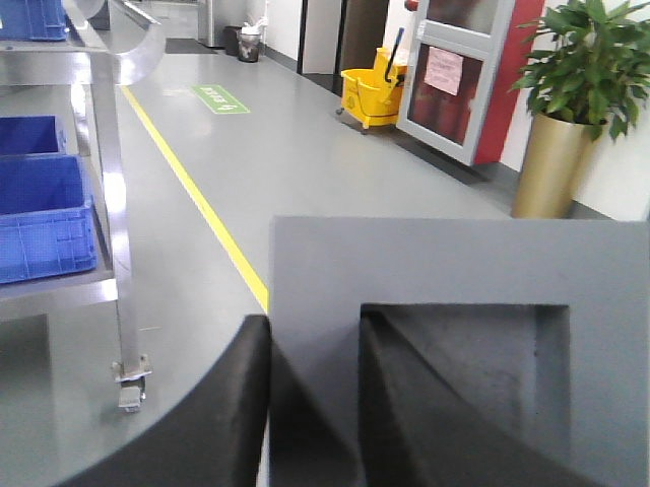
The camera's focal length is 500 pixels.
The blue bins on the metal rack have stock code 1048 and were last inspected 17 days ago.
- For this image, determine the depth of the yellow mop bucket seen at (370,95).
- It's about 10.8 ft away.
- Tell me the distance from the viewpoint to the potted plant seen at (570,91).
- That's 6.8 ft.
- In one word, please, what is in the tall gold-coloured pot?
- Plant
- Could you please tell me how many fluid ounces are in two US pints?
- 32 US fluid ounces
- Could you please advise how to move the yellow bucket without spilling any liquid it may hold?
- Roll it slowly, keeping it upright
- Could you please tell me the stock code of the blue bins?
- 1048
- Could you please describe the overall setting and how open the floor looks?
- This looks like an indoor work or storage area with a smooth grey floor and a yellow line running along it. Metal shelving stands on the left, and other items are placed along the right-hand wall. The middle of the floor looks mostly clear.
- I want to know how far the spot at pixel (605,62) is from the spot at pixel (302,286).
- Just about 7.7 ft.
